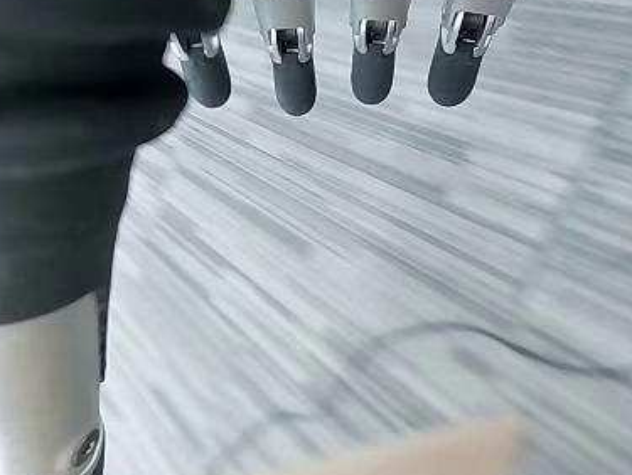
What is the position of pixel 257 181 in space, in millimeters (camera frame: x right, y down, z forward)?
(-119, -114, 1053)

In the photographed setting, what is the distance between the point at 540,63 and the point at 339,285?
1.433 ft

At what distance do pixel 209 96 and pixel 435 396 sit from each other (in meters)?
0.678

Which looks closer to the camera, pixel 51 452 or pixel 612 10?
pixel 51 452

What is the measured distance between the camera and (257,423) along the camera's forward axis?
0.958 meters

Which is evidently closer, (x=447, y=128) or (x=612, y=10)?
(x=612, y=10)

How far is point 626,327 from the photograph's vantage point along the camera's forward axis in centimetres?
63.8

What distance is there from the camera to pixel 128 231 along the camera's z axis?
132.8cm

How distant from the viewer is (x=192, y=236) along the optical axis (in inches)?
45.51

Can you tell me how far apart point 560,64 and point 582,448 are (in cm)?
47.1

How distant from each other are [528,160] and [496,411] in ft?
1.076

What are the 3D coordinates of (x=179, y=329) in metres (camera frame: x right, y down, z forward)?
(-0.296, 0.198, 1.137)

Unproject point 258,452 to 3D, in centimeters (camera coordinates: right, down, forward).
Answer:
(-10.3, 37.7, 94.9)

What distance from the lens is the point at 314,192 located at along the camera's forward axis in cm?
95.5

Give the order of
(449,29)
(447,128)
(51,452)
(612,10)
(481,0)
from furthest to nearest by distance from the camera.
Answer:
(447,128) > (612,10) > (449,29) > (481,0) > (51,452)

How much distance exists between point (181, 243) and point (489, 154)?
700mm

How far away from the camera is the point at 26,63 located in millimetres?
39

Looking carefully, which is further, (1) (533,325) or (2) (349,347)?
(2) (349,347)

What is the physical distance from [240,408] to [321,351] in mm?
220

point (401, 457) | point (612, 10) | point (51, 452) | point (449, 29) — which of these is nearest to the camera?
point (51, 452)

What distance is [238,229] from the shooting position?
3.500 ft

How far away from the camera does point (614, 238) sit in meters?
0.656

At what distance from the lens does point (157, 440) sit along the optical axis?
112.5 centimetres
